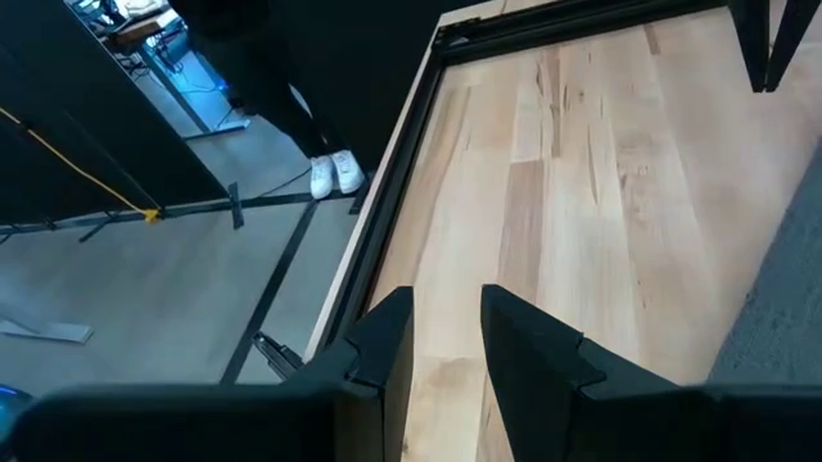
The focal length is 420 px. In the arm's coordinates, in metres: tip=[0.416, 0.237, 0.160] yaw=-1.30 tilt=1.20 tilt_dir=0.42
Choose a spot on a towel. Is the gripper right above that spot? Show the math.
Towel: pixel (784, 308)
Spot straight below the gripper: below the image
Offset right in the image ≈ 0.144 m
Offset up in the image ≈ 0.070 m
Image right, in the arm's axes = (cos(yaw), sin(yaw)) = (cos(-1.30), sin(-1.30)) = (0.267, -0.964)
Image up, in the arm's axes = (-sin(yaw), cos(yaw)) = (0.964, 0.267)
Move = offset right × image right + offset up × image up = 0.144 × (0.267, -0.964) + 0.070 × (0.964, 0.267) = (0.106, -0.120) m
Goal = tip + move = (0.416, 0.237) + (0.106, -0.120) = (0.522, 0.117) m
Length of the move = √(0.106² + (-0.120)²) = 0.160 m
Lined up (within 0.02 m)? 0.160 ≥ 0.02, so no
